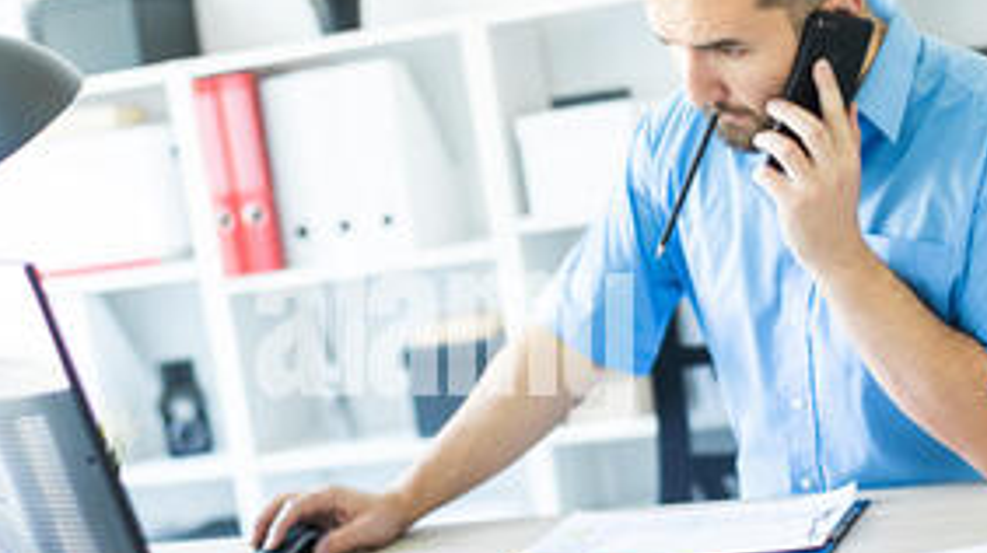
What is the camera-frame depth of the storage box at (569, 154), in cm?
275.2
